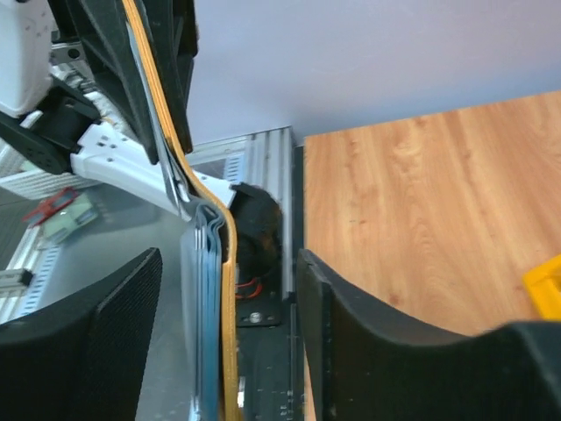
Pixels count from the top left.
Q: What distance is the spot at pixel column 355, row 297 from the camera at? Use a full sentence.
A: The depth of the spot at pixel column 355, row 297 is 96mm.
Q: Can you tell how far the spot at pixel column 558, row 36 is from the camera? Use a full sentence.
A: Measured from the camera, the spot at pixel column 558, row 36 is 615mm away.
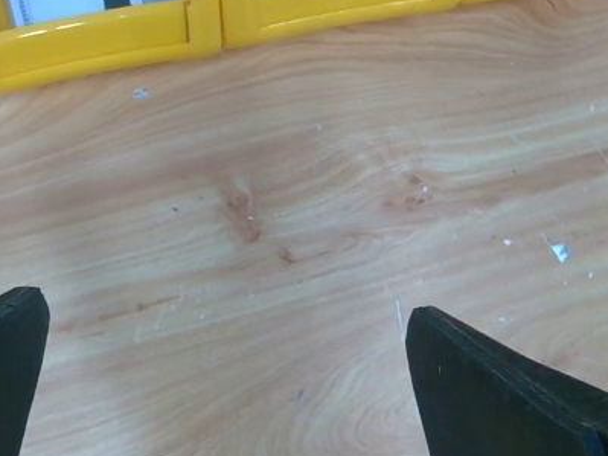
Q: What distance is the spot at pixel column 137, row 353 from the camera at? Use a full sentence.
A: The depth of the spot at pixel column 137, row 353 is 312mm.
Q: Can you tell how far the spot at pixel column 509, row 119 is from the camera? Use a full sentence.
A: Measured from the camera, the spot at pixel column 509, row 119 is 364mm away.
